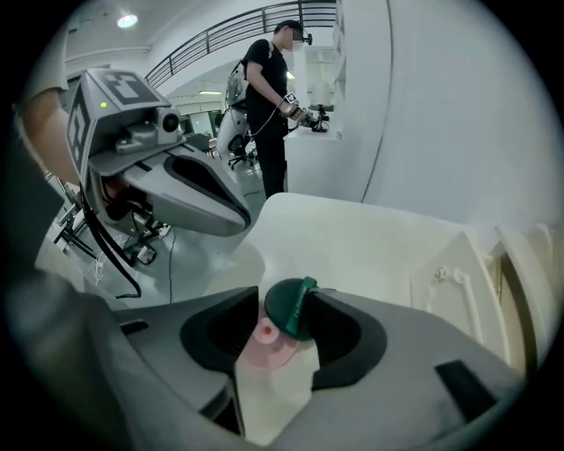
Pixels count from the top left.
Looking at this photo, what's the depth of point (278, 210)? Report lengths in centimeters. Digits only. 20.6
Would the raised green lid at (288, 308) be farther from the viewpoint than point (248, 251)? no
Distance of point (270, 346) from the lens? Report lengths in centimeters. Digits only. 8.0
